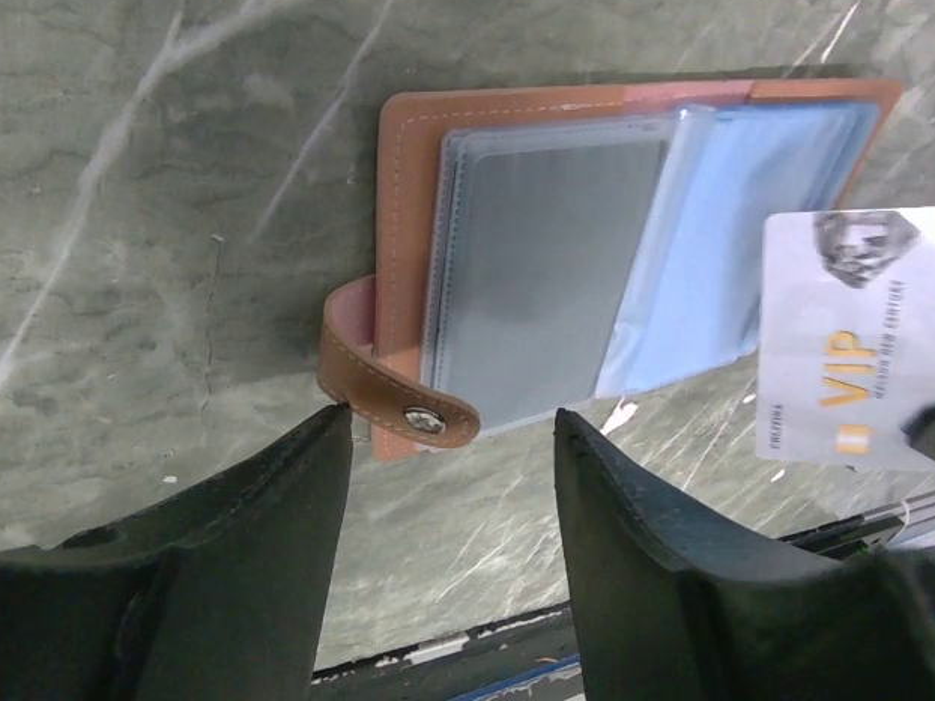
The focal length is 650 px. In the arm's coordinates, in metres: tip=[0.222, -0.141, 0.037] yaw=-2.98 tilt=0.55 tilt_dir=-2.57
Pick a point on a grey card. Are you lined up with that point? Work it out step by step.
Grey card: at (880, 276)
Where the gripper would land: (410, 364)
Offset right in the image ≈ 0.111 m
Offset up in the image ≈ 0.018 m
Image right, in the arm's axes = (cos(yaw), sin(yaw)) = (cos(-2.98), sin(-2.98)) = (-0.987, -0.161)
Image up, in the arm's axes = (-sin(yaw), cos(yaw)) = (0.161, -0.987)
Move = offset right · image right + offset up · image up = 0.111 · (-0.987, -0.161) + 0.018 · (0.161, -0.987) = (-0.107, -0.036) m
New position = tip + move = (0.222, -0.141) + (-0.107, -0.036) = (0.115, -0.177) m
Length of the move = √((-0.107)² + (-0.036)²) = 0.113 m
Lined up (within 0.02 m)? 0.113 ≥ 0.02, so no
